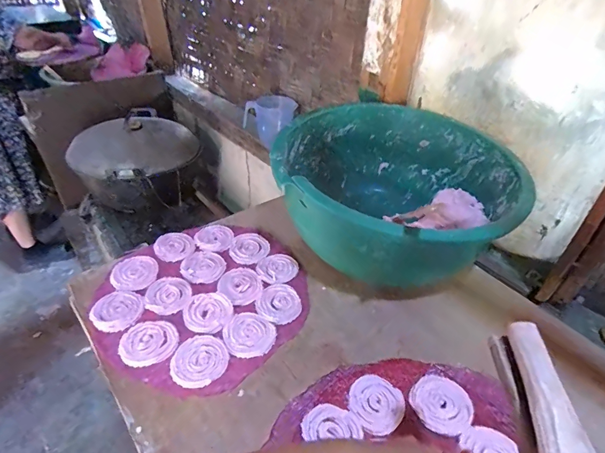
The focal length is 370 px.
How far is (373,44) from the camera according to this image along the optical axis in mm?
831

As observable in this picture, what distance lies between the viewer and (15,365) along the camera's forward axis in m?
1.521

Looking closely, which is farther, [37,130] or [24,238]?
[24,238]

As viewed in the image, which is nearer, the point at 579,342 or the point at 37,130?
the point at 579,342

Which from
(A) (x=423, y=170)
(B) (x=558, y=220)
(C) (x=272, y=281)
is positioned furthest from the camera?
(A) (x=423, y=170)

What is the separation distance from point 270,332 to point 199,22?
59.30 inches

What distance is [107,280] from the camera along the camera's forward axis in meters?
0.649

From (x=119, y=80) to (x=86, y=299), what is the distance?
1.326 metres

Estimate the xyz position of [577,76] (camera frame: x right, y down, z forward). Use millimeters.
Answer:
(461, -251, 626)

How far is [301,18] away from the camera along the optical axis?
1.111 metres

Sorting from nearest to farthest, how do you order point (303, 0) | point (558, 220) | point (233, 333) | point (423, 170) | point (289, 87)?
point (233, 333) → point (558, 220) → point (423, 170) → point (303, 0) → point (289, 87)

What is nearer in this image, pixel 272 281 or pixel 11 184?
pixel 272 281

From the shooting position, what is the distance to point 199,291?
64.5 centimetres

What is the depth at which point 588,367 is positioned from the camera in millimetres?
596

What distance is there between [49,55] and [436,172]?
1828 millimetres

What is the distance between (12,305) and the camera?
1768mm

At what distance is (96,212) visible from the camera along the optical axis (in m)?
1.393

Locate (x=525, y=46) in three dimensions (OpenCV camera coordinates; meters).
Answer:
(0.399, -0.323, 0.670)

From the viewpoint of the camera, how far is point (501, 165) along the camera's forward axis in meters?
0.713

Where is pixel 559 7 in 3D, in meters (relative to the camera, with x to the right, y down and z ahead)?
(0.421, -0.360, 0.613)

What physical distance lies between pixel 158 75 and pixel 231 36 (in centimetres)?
52.7

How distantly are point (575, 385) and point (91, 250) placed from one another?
61.45 inches

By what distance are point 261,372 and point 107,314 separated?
262mm
